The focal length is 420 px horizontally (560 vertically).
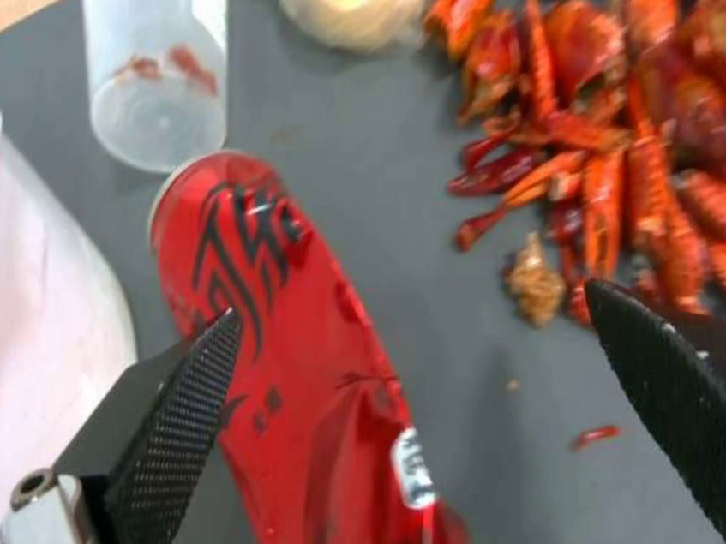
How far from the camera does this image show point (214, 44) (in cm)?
19.2

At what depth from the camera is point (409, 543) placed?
0.336 feet

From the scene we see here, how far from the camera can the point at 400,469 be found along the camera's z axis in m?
0.11

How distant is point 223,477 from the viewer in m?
0.18

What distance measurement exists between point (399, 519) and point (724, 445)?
68 mm

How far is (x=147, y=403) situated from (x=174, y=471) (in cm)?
1.3

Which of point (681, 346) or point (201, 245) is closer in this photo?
point (681, 346)

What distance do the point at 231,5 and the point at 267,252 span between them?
0.641 feet

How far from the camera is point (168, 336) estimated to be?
20.1 centimetres

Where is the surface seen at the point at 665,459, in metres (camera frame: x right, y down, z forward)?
(0.104, 0.049, 0.140)

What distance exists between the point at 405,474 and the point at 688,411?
0.06 m

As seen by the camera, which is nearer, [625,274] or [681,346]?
[681,346]

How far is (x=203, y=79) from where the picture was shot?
191 mm

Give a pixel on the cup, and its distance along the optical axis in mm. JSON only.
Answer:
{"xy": [156, 52], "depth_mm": 182}

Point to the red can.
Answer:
(307, 371)

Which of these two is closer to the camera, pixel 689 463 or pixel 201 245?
pixel 689 463

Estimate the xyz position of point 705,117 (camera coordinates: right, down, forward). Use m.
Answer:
(0.128, -0.043, 0.151)

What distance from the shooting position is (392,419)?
0.11 meters

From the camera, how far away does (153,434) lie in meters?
0.08
